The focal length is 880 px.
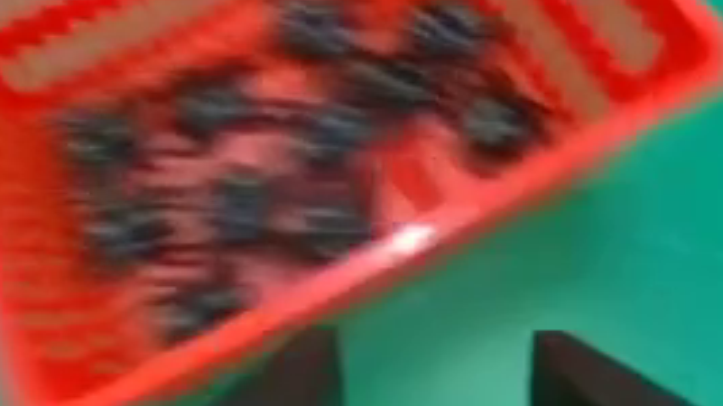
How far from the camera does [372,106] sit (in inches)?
9.76

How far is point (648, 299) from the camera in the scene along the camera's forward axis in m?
0.225

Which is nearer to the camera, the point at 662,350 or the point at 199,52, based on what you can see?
the point at 662,350

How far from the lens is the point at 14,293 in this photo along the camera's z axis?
180mm

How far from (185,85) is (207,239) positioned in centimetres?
4.8

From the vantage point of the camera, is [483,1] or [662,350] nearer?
[662,350]

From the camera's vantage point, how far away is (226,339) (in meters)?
0.170

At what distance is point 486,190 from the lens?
0.187m

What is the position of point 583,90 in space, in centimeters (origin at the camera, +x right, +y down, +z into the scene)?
(5.9, -3.0, 23.3)

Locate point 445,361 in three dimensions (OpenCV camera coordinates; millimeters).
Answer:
(9, 17, 92)

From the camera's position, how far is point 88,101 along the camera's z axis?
0.821 feet

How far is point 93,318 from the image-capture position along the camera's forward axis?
0.215 metres

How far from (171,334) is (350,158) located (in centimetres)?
6.7

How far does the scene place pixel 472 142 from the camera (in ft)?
0.790

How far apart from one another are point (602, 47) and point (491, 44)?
0.139 ft

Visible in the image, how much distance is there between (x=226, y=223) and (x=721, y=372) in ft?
0.430

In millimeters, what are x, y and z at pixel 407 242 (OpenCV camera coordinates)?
(9, 8, 182)

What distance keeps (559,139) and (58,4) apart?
0.137 metres

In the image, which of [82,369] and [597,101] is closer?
[82,369]

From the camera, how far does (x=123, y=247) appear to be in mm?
232

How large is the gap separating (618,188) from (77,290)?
145mm
